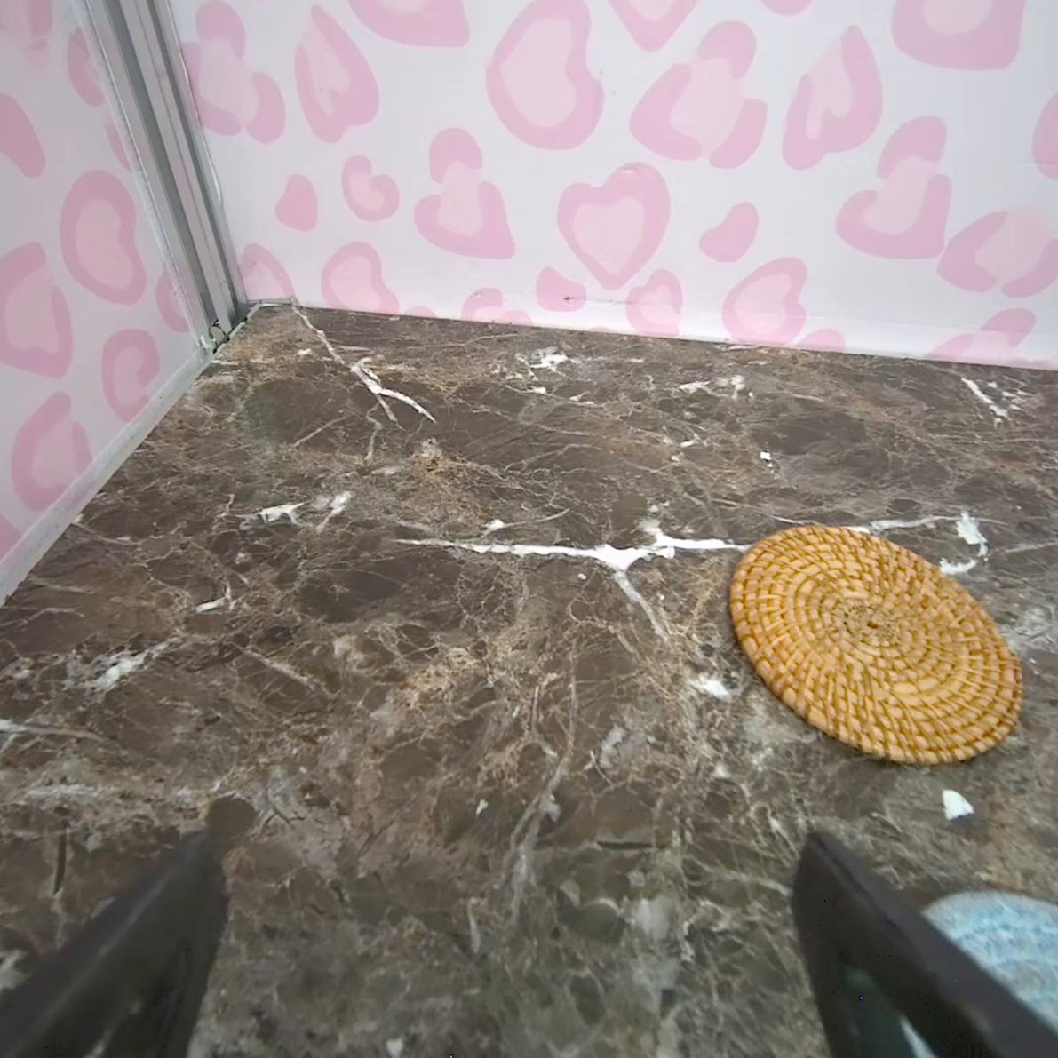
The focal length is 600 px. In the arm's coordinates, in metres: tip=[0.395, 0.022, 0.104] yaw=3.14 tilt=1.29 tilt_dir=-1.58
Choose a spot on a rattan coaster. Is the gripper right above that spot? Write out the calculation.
Rattan coaster: at (872, 641)
Going straight down, the gripper lands at: (491, 1010)
Offset right in the picture ≈ 0.151 m
Offset up in the picture ≈ 0.107 m
Picture right, in the arm's axes = (cos(yaw), sin(yaw)) = (cos(3.14), sin(3.14)) = (-1.000, 0.002)
Picture up, in the arm's axes = (-sin(yaw), cos(yaw)) = (-0.002, -1.000)
Move = offset right × picture right + offset up × picture up = 0.151 × (-1.000, 0.002) + 0.107 × (-0.002, -1.000) = (-0.151, -0.107) m
Target = tip + move = (0.395, 0.022) + (-0.151, -0.107) = (0.244, -0.085) m
Length of the move = √((-0.151)² + (-0.107)²) = 0.185 m
Lined up (within 0.02 m)? 0.185 ≥ 0.02, so no
